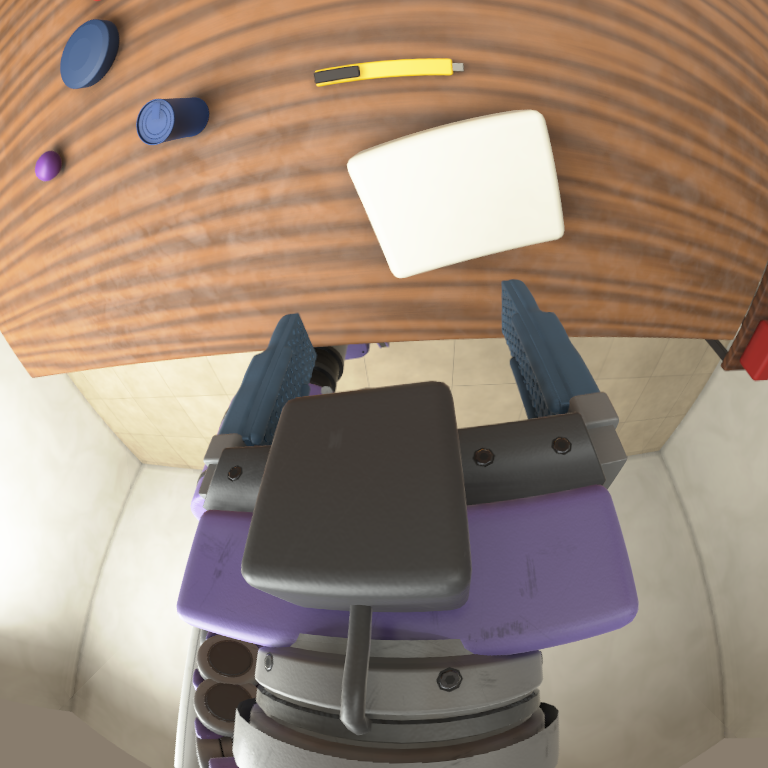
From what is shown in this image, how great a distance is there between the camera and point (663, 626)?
1.249 meters

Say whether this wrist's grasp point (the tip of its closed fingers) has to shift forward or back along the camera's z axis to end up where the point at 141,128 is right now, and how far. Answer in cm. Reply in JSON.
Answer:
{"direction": "forward", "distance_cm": 10.4}

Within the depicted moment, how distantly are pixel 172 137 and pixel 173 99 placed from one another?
5.6 centimetres

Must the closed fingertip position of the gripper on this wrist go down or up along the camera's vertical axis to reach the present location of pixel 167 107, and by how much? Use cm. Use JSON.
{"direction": "up", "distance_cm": 31.3}

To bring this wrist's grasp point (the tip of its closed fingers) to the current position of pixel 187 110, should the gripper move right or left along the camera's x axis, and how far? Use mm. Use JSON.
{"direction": "left", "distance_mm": 266}

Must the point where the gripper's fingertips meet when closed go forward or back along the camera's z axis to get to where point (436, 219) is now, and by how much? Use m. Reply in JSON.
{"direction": "forward", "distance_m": 0.215}

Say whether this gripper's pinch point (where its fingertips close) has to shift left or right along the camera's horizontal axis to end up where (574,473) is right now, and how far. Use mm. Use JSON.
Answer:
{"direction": "right", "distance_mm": 31}

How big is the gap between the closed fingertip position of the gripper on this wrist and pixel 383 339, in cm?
46.4

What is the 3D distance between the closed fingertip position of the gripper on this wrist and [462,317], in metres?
0.447

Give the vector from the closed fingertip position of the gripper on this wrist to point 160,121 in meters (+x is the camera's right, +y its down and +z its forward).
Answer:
(-0.292, -0.302, 0.103)

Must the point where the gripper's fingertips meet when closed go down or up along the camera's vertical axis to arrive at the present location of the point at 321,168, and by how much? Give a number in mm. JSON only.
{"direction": "up", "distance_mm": 277}

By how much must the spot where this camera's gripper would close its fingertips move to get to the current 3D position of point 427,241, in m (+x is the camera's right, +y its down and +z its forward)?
(0.046, -0.149, 0.237)

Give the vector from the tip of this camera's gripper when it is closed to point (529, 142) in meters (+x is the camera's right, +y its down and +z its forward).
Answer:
(0.160, -0.249, 0.133)

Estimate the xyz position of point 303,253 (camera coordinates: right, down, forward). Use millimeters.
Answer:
(-130, -210, 498)

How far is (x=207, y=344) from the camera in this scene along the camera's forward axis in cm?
63.5

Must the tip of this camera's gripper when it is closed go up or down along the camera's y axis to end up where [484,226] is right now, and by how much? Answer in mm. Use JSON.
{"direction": "up", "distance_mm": 166}

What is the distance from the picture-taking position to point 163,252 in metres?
0.482

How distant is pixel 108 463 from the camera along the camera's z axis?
7.386 ft

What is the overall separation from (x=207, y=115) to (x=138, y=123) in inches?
4.22

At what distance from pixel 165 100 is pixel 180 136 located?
0.225 ft
